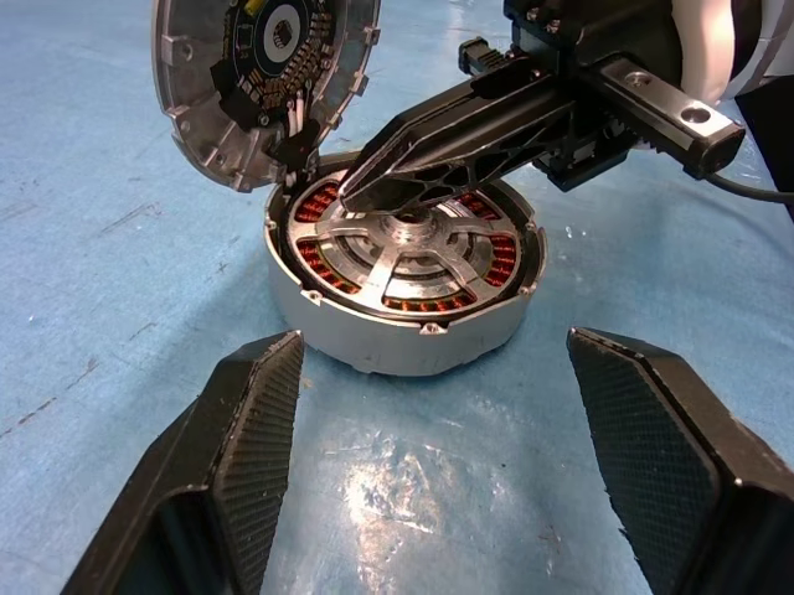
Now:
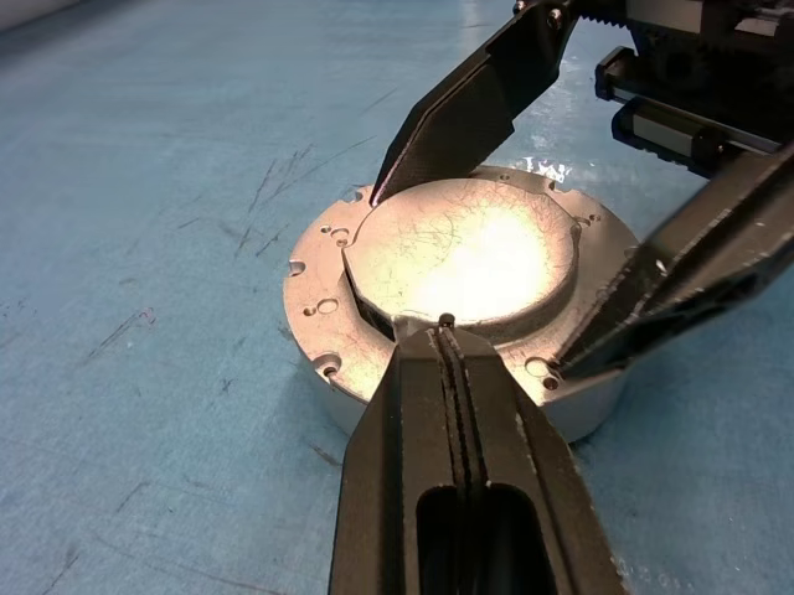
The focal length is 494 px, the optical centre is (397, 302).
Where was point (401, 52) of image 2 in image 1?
[391, 38]
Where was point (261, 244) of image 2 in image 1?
hidden
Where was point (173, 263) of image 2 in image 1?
[177, 172]
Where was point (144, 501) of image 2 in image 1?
[152, 336]
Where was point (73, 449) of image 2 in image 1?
[91, 295]
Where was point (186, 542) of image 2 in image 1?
[186, 365]
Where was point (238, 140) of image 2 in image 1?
hidden
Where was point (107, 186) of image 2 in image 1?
[115, 100]
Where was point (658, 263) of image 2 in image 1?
moved
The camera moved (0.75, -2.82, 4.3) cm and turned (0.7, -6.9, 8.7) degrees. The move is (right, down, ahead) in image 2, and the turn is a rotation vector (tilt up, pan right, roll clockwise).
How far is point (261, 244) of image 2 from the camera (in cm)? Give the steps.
Match in image 1: hidden, so can't triangulate
Estimated depth ≈ 19.8 cm
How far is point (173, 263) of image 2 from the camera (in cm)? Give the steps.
Match in image 1: (177, 172)
Lens distortion: small
With the camera's turn undone = (177, 172) rotated by (-0.7, 6.9, -8.7) degrees = (230, 213)
Shift in x = 230 − 173 = 57 px
Pixels from centre = 230 − 397 = -167 px
Depth = (focal length × move right − pixels from centre × move ahead) / shift = (494 × 0.75 − (-167) × 4.3) / 57 = (370.5 − (-718.1)) / 57 = 1088.6 / 57 = 19.1 cm
